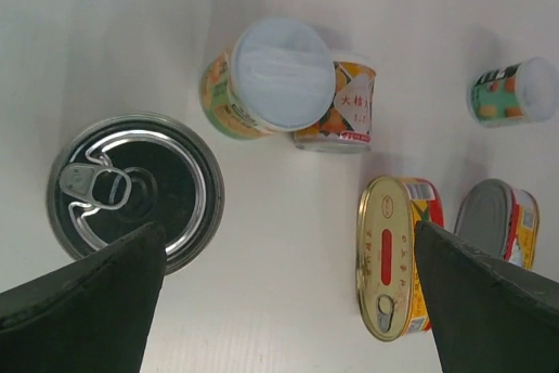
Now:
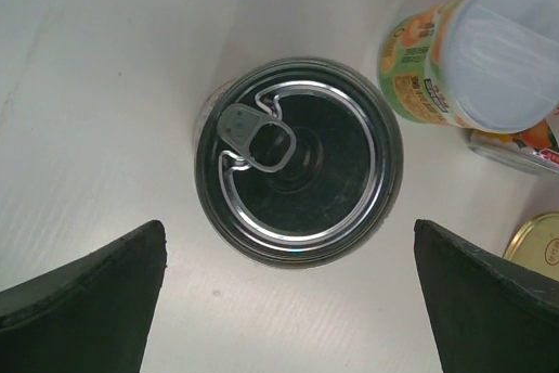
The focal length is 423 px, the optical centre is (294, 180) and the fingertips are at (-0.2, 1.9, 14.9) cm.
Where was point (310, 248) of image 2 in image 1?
[169, 258]
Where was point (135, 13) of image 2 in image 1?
out of view
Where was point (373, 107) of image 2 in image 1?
[184, 137]
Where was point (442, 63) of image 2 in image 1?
[237, 90]
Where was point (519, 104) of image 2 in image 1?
[304, 104]
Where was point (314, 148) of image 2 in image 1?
[148, 181]
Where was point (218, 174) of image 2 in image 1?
[72, 222]
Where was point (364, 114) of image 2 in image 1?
[179, 144]
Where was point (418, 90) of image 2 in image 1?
[232, 114]
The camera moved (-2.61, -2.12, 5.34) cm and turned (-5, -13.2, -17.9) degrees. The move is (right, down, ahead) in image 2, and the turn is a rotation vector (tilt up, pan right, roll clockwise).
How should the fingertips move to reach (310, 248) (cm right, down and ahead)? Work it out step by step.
In image 1: (169, 258)
Lens distortion: small
Without the rotation = (169, 258) rotated by (5, 13.2, 17.9) degrees = (258, 193)
Disparity in y = 193 − 248 = -55 px
Pixels from centre = 193 − 180 = 13 px
Depth = (focal length × move down − pixels from centre × move ahead) ÷ disparity = (423 × (-2.12) − 13 × 5.34) ÷ (-55) = (-896.76 − 69.42) ÷ (-55) = -966.18 ÷ (-55) = 17.6 cm
Right of the camera = (x − centre x) × depth ÷ focal length = (310 − 294) × 17.6 ÷ 423 = 0.7 cm
Down from the camera = (y − centre y) × depth ÷ focal length = (248 − 180) × 17.6 ÷ 423 = 2.8 cm
From the fingertips = (right, down, depth) − fingertips = (0.7, 2.8, 17.6) − (-0.2, 1.9, 14.9) = (0.9, 0.9, 2.7) cm
Between the fingers? no
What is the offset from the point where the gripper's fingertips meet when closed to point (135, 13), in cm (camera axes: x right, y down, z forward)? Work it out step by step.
In image 1: out of view, so can't triangulate
Estimated depth ≈ 24.1 cm
Right of the camera = (x − centre x) × depth ÷ focal length = (135 − 294) × 24.1 ÷ 423 = -9.1 cm
Down from the camera = (y − centre y) × depth ÷ focal length = (13 − 180) × 24.1 ÷ 423 = -9.5 cm
From the fingertips = (right, down, depth) − fingertips = (-9.1, -9.5, 24.1) − (-0.2, 1.9, 14.9) = (-8.9, -11.4, 9.2) cm
Between the fingers? no
